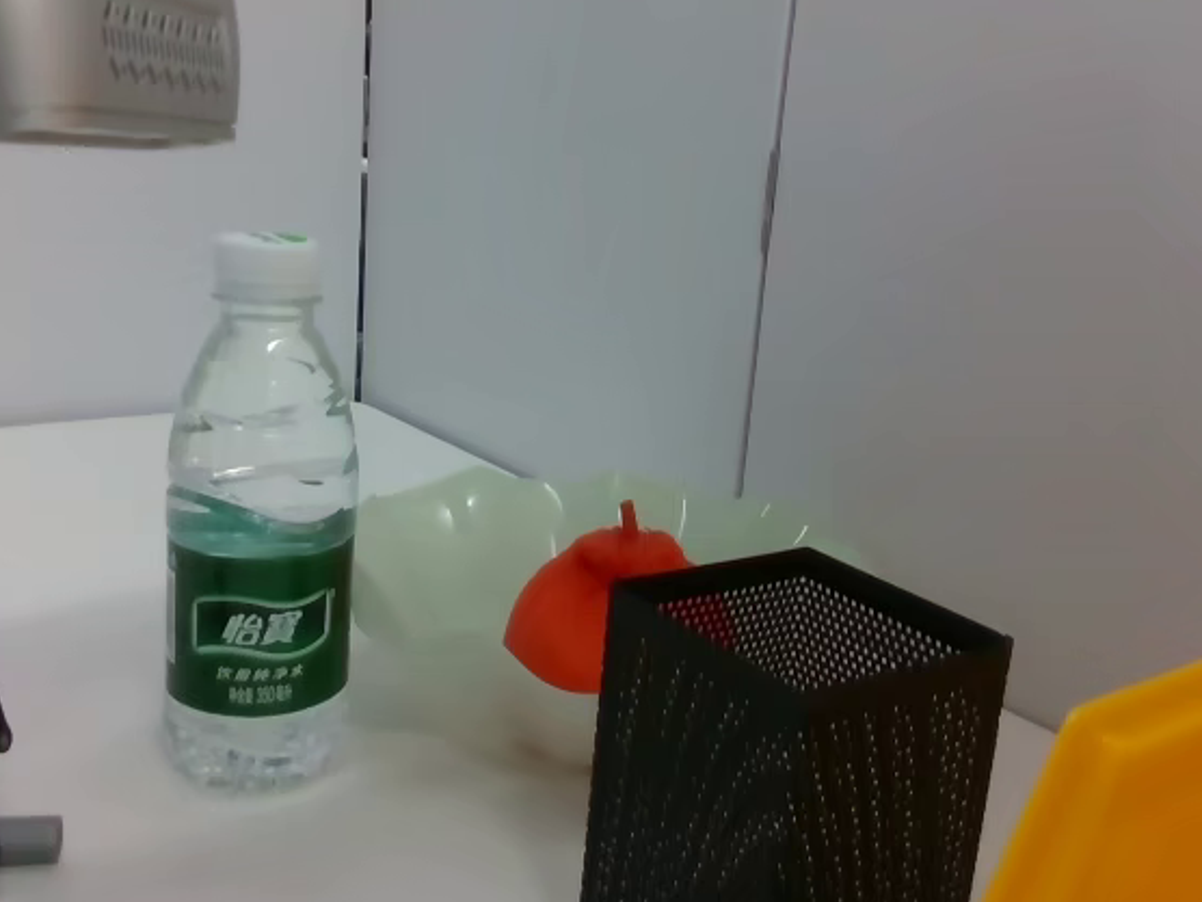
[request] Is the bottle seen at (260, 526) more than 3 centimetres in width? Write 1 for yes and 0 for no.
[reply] 1
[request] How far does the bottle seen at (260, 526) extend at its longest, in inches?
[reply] 7.0 inches.
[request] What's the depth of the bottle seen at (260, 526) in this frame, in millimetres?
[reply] It's 406 millimetres away.
